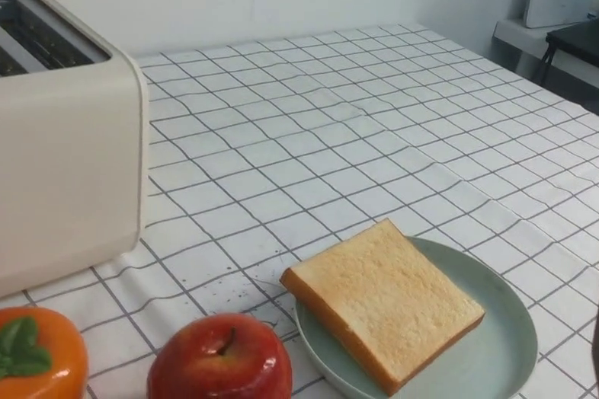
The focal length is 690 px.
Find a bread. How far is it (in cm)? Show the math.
Location: (374, 291)
Opposite edges: (334, 245), (438, 355)
Span in the image = √((438 − 334)² + (355 − 245)²) = 151 px
Physical span ≈ 11.1 cm
Depth = focal length × physical span / span in the image = 690 × 11.1 / 151 = 50.7 cm
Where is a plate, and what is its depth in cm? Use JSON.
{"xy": [483, 367], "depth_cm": 50.0}
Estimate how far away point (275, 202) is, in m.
0.627
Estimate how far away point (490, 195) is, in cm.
72.2
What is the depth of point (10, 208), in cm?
41.8
